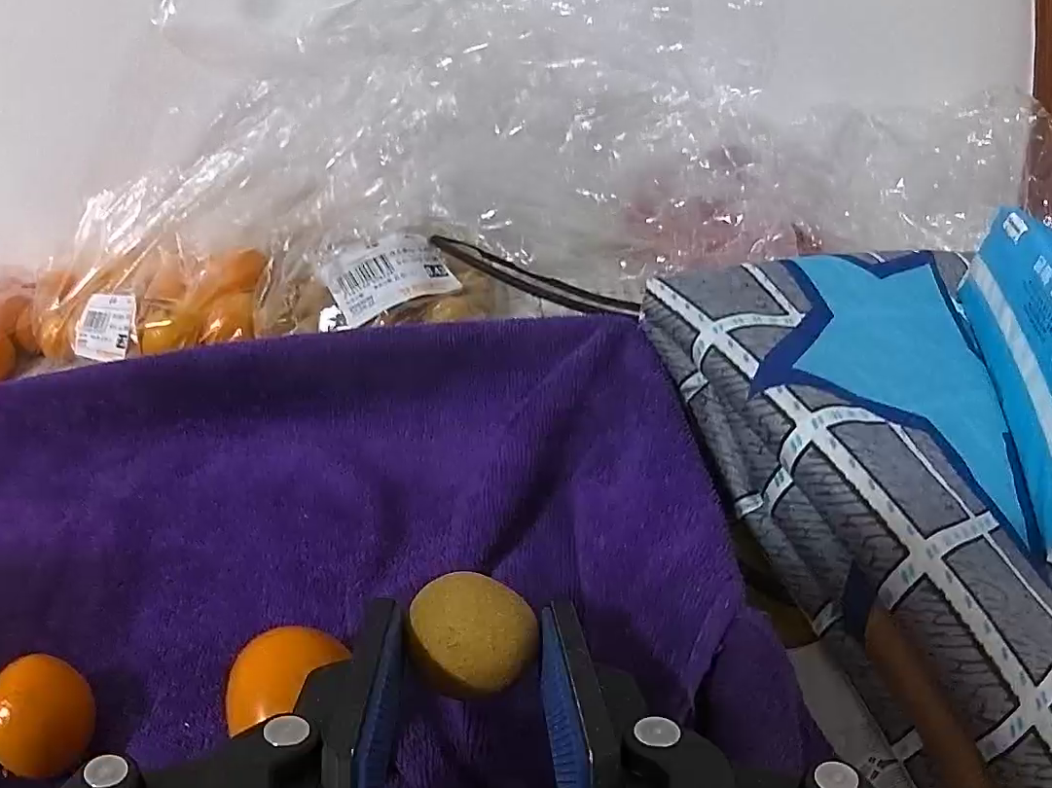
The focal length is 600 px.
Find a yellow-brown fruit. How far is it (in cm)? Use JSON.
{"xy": [473, 646], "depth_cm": 11.1}
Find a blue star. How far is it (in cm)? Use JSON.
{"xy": [907, 347], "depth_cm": 16.6}
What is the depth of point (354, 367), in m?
0.208
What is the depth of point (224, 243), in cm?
28.1
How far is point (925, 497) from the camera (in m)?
0.114
